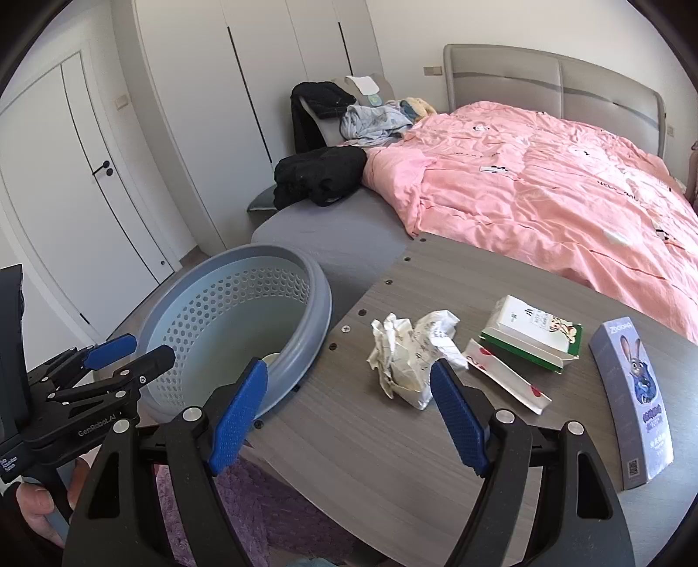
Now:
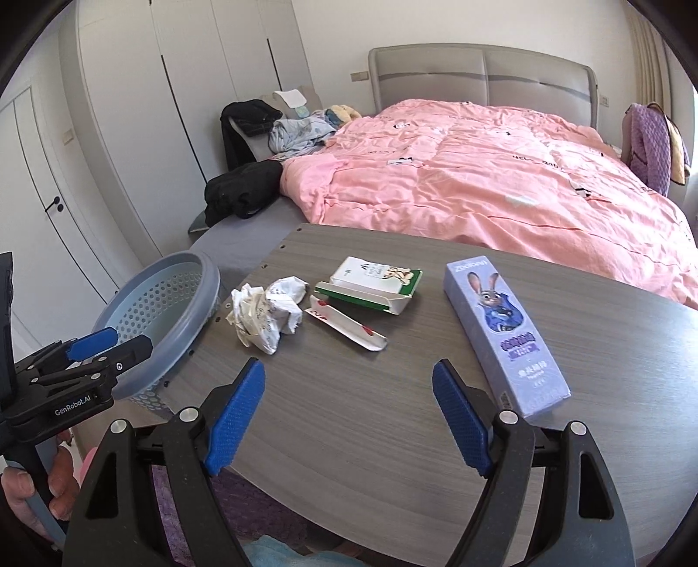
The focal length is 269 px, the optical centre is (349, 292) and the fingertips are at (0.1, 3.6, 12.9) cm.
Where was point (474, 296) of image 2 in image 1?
[626, 363]
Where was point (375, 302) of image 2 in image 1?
[547, 360]
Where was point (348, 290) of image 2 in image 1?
[516, 341]
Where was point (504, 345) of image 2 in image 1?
[644, 417]
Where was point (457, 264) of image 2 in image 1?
[611, 325]
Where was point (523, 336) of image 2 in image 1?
[655, 408]
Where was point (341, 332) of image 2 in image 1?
[504, 388]
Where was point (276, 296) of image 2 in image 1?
[441, 341]
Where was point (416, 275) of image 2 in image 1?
[579, 332]
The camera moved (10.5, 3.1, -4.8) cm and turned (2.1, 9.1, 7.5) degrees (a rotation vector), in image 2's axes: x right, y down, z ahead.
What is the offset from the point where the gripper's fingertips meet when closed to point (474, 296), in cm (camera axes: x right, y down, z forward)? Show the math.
Match in image 1: (626, 363)
Lens distortion: too large to triangulate
Depth ≈ 19.8 cm
Right of the camera ≈ 10.0 cm
Down from the camera ≈ 0.3 cm
From the fingertips = (right, down, depth) - fingertips = (10.0, 0.3, 19.8) - (0.1, 3.6, 12.9) = (9.9, -3.3, 6.9) cm
Is that point where the fingertips would close? no
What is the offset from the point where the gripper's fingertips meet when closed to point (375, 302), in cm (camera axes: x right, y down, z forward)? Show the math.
Match in image 1: (547, 360)
Lens distortion: too large to triangulate
Depth ≈ 22.2 cm
Right of the camera = (x - centre x) × depth / focal length = (375 - 349) × 22.2 / 269 = 2.1 cm
Down from the camera = (y - centre y) × depth / focal length = (302 - 292) × 22.2 / 269 = 0.8 cm
From the fingertips = (right, down, depth) - fingertips = (2.1, 0.8, 22.2) - (0.1, 3.6, 12.9) = (2.0, -2.8, 9.3) cm
Is that point where the fingertips would close? no
